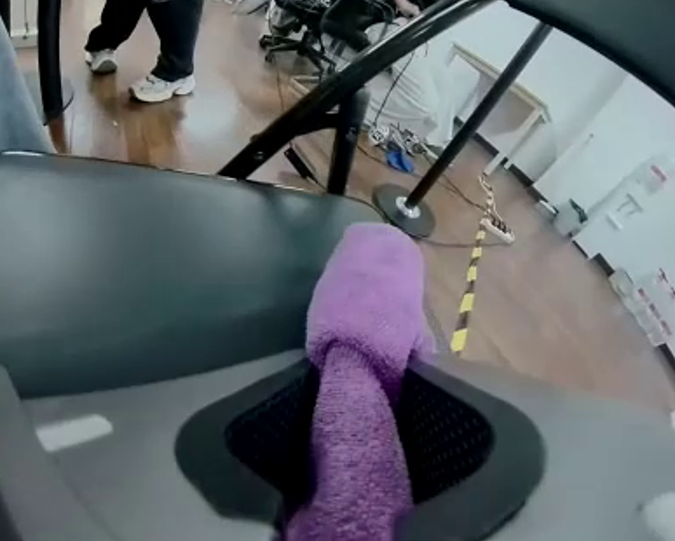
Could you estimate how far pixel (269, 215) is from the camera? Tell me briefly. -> Approximately 0.19 m.
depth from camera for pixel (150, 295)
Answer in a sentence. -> I'd say 0.13 m.
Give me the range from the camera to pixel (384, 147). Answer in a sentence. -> I'd estimate 1.30 m.
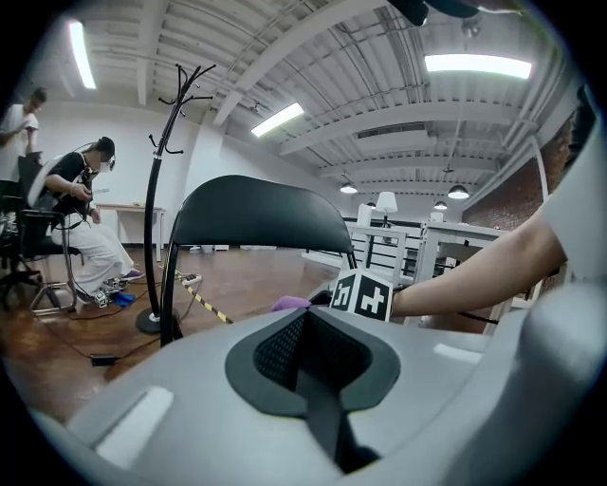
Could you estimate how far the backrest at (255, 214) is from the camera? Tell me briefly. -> Approximately 0.31 m.
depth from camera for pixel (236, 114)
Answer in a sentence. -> I'd say 2.31 m.
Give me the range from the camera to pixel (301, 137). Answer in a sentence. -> I'd estimate 3.08 m.
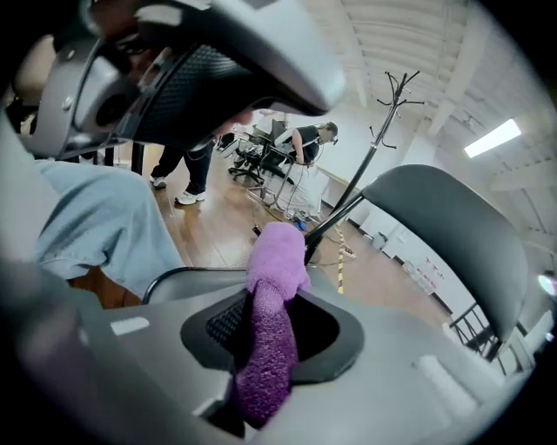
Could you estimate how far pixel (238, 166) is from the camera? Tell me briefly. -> Approximately 2.14 m.
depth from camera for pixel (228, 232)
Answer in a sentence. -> I'd say 0.91 m.
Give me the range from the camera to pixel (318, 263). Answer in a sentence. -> I'd estimate 1.05 m.
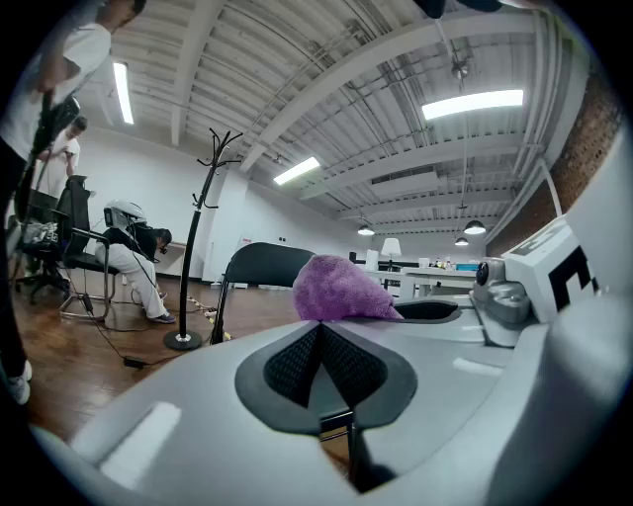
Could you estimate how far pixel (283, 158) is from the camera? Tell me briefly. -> Approximately 2.61 m.
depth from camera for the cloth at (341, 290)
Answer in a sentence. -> I'd say 0.12 m.
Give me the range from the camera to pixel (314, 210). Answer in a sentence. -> I'd estimate 4.66 m.
